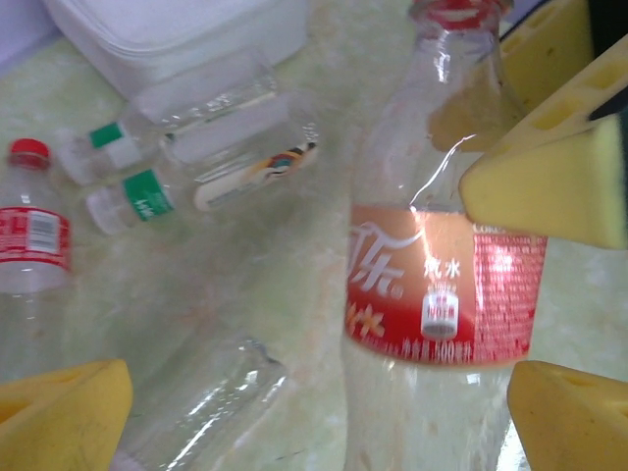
What's the camera's distance to the bottle near (441, 286) in inches? Format: JSON -> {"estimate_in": 4.3}
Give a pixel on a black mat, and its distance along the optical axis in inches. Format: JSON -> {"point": null, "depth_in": null}
